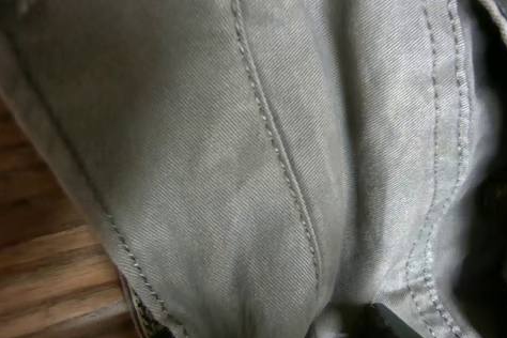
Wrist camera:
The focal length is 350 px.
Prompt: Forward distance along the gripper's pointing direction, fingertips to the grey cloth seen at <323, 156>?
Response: 5 mm

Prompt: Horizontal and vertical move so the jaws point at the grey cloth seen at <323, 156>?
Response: 9 mm to the right, 44 mm up

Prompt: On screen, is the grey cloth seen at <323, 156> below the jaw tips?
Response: no

